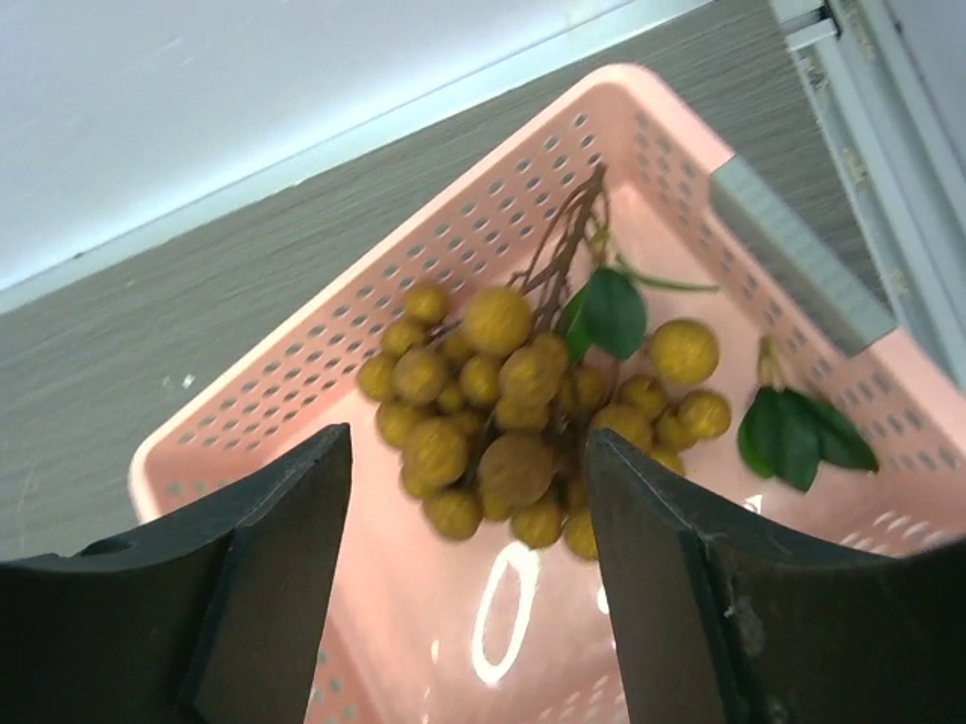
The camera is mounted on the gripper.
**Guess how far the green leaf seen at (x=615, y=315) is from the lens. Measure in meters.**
0.241 m

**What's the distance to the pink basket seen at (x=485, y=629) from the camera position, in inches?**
11.5 in

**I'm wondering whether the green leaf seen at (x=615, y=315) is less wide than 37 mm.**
yes

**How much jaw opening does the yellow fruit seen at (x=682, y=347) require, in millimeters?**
27 mm

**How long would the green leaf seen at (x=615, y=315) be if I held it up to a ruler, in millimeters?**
36 mm

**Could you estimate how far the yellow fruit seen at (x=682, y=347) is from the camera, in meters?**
0.223 m

